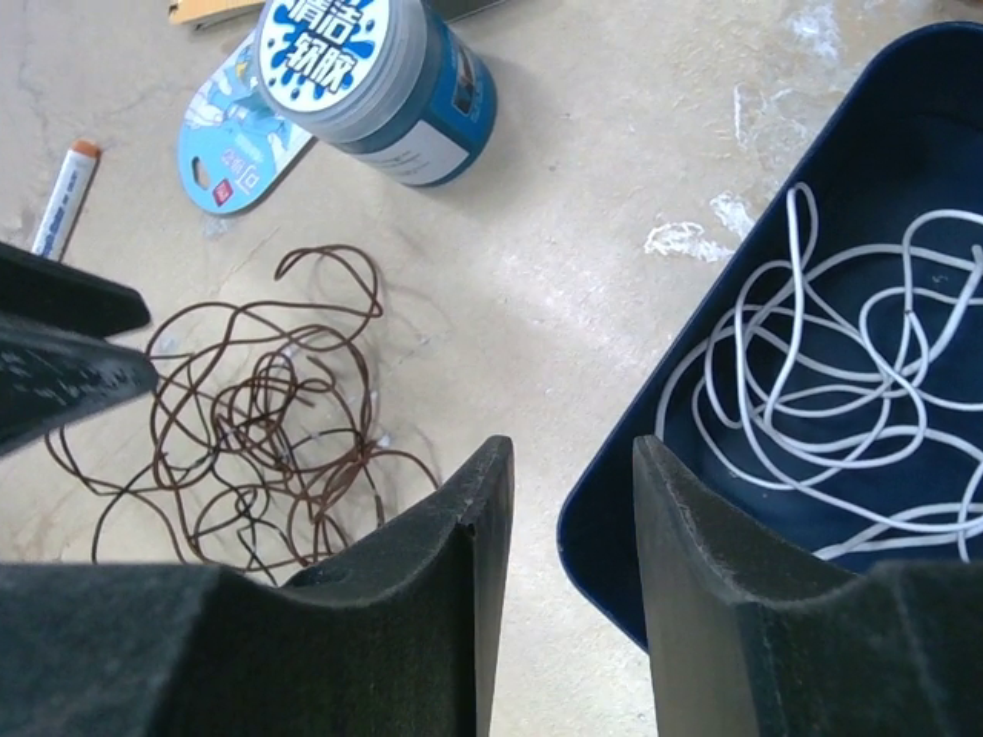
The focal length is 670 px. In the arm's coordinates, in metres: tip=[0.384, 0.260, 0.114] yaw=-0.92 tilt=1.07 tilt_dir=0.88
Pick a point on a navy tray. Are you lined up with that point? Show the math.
Navy tray: pixel (607, 508)
Where the gripper would land, going straight down: (679, 454)
Gap right in the picture: about -0.013 m
Gap up in the picture: about -0.018 m
Picture right, in the arm's axes = (cos(yaw), sin(yaw)) = (cos(-0.92), sin(-0.92)) = (0.606, -0.796)
Picture up, in the arm's axes = (-sin(yaw), cos(yaw)) = (0.796, 0.606)
Move = gap right * picture right + gap up * picture up = -0.013 * (0.606, -0.796) + (-0.018) * (0.796, 0.606) = (-0.022, -0.001) m
New position = tip + move = (0.384, 0.260) + (-0.022, -0.001) = (0.362, 0.259) m
Length of the move = sqrt((-0.022)^2 + (-0.001)^2) = 0.022 m
Lined up (within 0.02 m)? 0.022 >= 0.02, so no
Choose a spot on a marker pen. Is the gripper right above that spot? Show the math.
Marker pen: pixel (63, 191)
Where the gripper would land, going straight down: (679, 454)
Gap right in the picture: about -0.353 m
Gap up in the picture: about 0.151 m
Picture right, in the arm's axes = (cos(yaw), sin(yaw)) = (cos(-0.92), sin(-0.92)) = (0.606, -0.796)
Picture up, in the arm's axes = (-sin(yaw), cos(yaw)) = (0.796, 0.606)
Move = gap right * picture right + gap up * picture up = -0.353 * (0.606, -0.796) + 0.151 * (0.796, 0.606) = (-0.094, 0.372) m
New position = tip + move = (0.384, 0.260) + (-0.094, 0.372) = (0.290, 0.632) m
Length of the move = sqrt((-0.094)^2 + 0.372^2) = 0.384 m
Lined up (within 0.02 m)? 0.384 >= 0.02, so no
